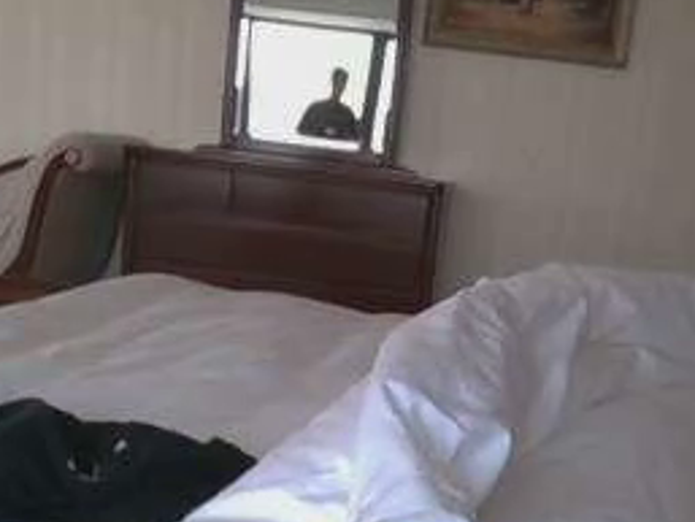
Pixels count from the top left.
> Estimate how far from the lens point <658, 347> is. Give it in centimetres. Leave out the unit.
136.8
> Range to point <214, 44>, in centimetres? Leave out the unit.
432.4
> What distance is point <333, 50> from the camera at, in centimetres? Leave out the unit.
423.6
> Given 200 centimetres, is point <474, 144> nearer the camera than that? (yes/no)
no
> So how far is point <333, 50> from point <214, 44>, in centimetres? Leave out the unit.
46.6
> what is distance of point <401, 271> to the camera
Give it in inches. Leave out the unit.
150.6
